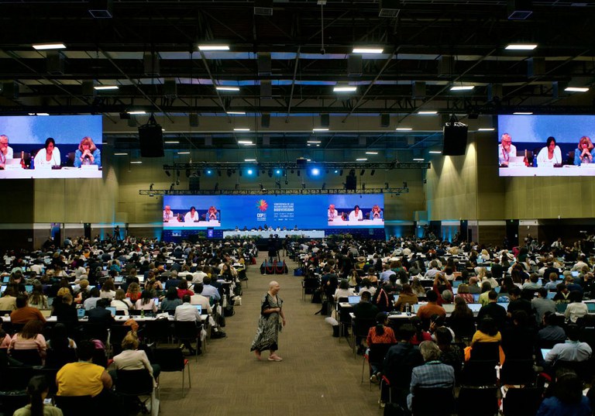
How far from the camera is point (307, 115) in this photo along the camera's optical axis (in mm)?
28250

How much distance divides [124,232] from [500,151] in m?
30.1

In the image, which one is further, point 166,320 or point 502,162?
point 502,162

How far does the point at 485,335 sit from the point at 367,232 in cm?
3301

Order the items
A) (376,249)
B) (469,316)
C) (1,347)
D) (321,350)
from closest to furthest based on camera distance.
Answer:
(1,347), (469,316), (321,350), (376,249)

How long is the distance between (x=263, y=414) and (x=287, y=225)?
106ft

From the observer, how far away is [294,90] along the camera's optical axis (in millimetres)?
22391

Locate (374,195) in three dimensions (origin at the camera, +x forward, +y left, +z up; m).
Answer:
(38.84, -5.78, 0.93)

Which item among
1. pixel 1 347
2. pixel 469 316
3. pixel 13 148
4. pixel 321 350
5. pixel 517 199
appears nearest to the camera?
pixel 1 347

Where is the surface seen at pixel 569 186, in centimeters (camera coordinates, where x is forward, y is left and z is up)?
(2416, -1267, 101)

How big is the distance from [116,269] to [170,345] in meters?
6.46

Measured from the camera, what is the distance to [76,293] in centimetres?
1085

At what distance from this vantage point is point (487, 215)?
92.4ft

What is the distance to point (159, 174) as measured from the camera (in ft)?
133

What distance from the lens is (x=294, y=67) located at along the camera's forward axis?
59.1ft

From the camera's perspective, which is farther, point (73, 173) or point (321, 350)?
point (73, 173)

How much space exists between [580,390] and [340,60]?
16.2 m

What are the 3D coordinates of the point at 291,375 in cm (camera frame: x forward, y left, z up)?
(773, 9, -250)

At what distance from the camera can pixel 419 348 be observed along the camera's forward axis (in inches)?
202

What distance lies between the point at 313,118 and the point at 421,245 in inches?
351

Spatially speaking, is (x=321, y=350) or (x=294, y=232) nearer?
(x=321, y=350)

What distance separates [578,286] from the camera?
988cm

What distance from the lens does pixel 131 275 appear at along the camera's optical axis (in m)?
11.9
